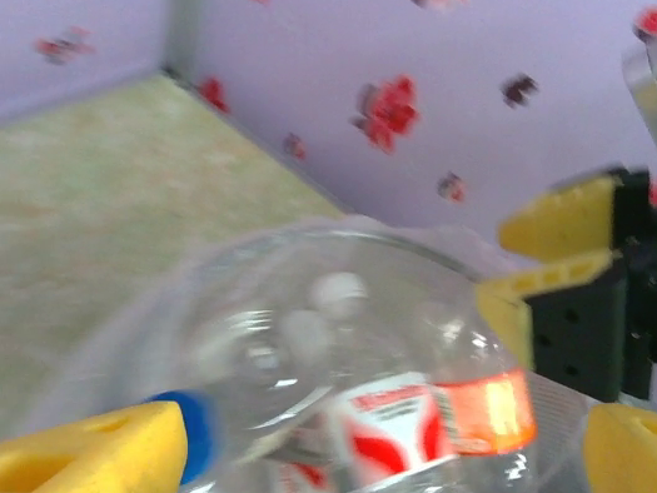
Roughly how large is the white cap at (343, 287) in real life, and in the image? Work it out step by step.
Real size ≈ 3.2 cm
Edge pixels: (320, 311), (356, 275)
Size in pixels = √((356 - 320)² + (311 - 275)²) = 51 px
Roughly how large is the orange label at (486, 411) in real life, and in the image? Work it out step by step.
Real size ≈ 3.9 cm
Edge pixels: (481, 380), (494, 453)
Size in pixels = √((494 - 481)² + (453 - 380)²) = 74 px
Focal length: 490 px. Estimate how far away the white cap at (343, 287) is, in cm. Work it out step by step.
Depth = focal length × real size / size in pixels = 490 × 3.2 / 51 = 30.7 cm
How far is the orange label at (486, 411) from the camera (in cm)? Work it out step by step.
Depth = focal length × real size / size in pixels = 490 × 3.9 / 74 = 25.8 cm
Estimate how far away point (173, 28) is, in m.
0.76
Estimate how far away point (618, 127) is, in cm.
55.0
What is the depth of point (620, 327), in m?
0.18
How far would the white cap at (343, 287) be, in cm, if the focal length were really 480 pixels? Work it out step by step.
Depth = focal length × real size / size in pixels = 480 × 3.2 / 51 = 30.1 cm
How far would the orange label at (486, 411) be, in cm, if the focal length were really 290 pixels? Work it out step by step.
Depth = focal length × real size / size in pixels = 290 × 3.9 / 74 = 15.3 cm
